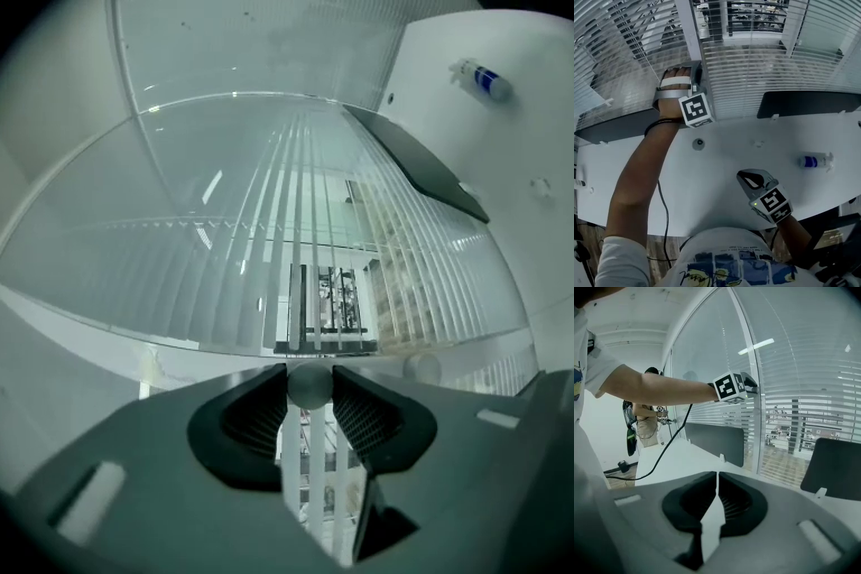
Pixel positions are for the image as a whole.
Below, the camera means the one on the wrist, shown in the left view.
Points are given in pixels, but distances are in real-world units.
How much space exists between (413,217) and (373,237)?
0.090 meters

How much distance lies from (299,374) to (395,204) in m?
0.266

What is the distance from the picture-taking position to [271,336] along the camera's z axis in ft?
0.463

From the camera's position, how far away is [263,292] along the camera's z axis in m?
0.160

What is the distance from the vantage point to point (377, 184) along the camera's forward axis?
0.236m

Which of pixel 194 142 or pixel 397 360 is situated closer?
pixel 397 360

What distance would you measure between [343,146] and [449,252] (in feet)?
1.068

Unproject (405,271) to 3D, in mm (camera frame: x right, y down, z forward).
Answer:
(135, -17, 166)

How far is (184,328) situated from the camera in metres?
0.144

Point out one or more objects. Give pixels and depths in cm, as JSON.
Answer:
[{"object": "small round grey knob", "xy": [310, 385], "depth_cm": 10.0}]

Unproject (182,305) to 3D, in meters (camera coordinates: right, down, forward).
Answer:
(-0.100, 0.018, 0.154)

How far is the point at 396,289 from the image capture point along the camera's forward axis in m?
0.157

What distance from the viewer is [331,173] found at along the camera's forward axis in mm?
250

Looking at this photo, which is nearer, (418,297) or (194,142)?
(418,297)

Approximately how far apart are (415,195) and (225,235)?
0.951 feet

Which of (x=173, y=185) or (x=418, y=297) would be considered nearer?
(x=418, y=297)

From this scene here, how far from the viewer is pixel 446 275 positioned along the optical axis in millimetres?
161

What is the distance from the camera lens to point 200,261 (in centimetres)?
17.5
